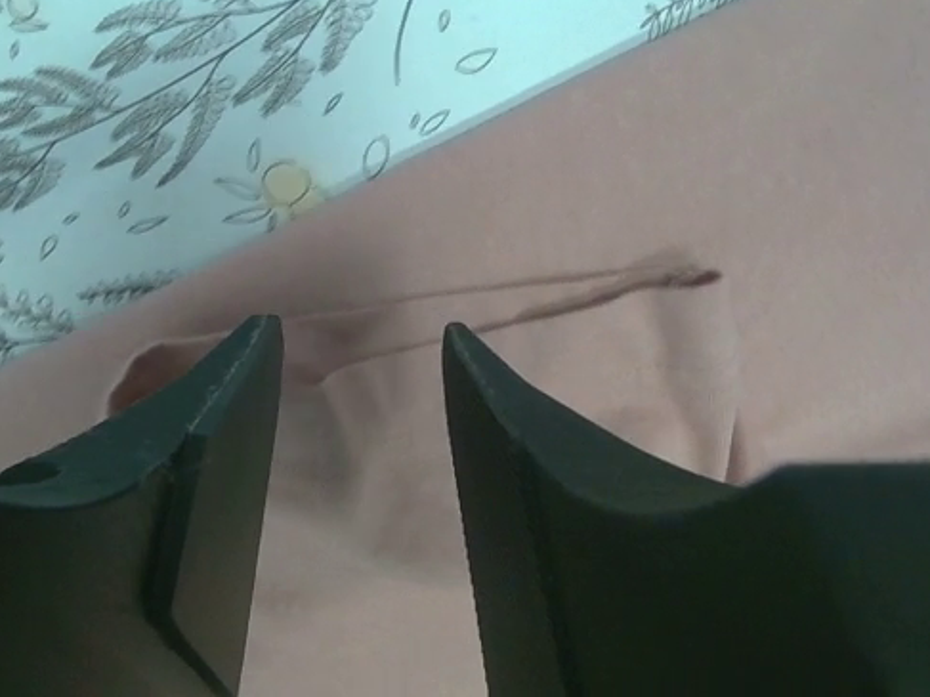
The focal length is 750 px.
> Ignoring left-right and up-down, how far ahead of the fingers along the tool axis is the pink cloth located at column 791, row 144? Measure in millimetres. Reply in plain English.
In the pointing direction, the distance still to close between the jaws and the pink cloth is 48 millimeters.
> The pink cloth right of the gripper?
yes
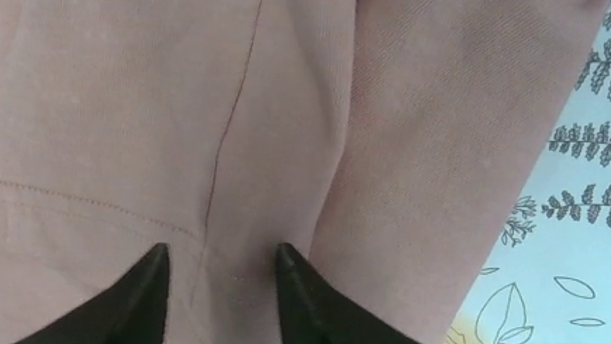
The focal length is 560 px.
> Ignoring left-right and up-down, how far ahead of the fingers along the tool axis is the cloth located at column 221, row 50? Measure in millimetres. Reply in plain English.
In the pointing direction, the distance still to close between the jaws and the cloth is 44 millimeters.
